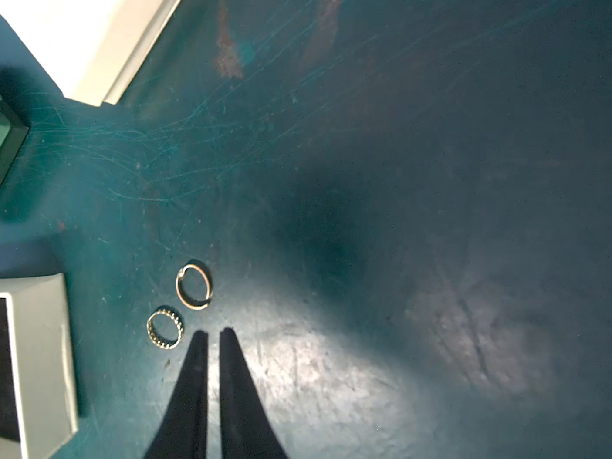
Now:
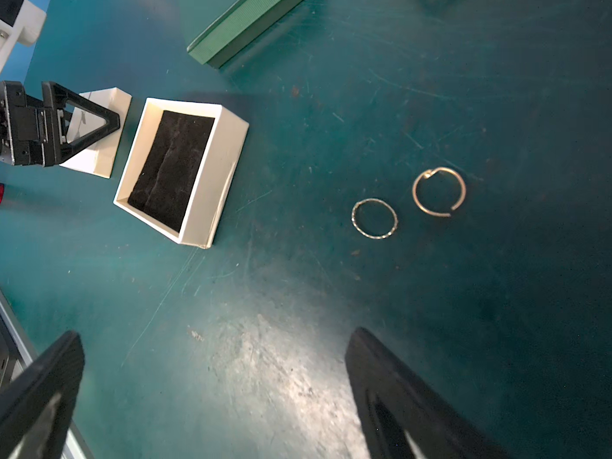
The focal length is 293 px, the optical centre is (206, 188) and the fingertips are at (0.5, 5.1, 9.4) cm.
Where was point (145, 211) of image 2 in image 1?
out of view
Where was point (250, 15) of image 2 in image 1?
out of view
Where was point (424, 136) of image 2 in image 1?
[167, 238]
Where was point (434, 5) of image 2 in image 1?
[127, 117]
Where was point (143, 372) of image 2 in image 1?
out of view
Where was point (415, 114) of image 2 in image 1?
[154, 221]
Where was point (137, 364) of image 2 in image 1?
out of view
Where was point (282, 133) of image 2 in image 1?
[69, 273]
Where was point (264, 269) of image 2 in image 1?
[110, 417]
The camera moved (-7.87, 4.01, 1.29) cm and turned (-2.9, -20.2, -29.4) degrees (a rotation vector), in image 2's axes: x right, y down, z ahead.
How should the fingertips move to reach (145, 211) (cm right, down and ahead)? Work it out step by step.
Same point in image 1: out of view, so can't triangulate
Depth by eye ≈ 22.7 cm
Right of the camera ≈ -4.7 cm
Down from the camera ≈ 1.6 cm
From the fingertips = (right, down, depth) - fingertips = (-4.7, 1.6, 22.7) - (0.5, 5.1, 9.4) = (-5.2, -3.5, 13.3) cm
Would closing now pinch that exact spot? no
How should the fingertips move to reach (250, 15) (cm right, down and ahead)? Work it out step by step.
Same point in image 1: out of view, so can't triangulate
Depth by eye ≈ 20.0 cm
Right of the camera ≈ 3.0 cm
Down from the camera ≈ -11.0 cm
From the fingertips = (right, down, depth) - fingertips = (3.0, -11.0, 20.0) - (0.5, 5.1, 9.4) = (2.5, -16.1, 10.6) cm
Would closing now pinch that exact spot? no
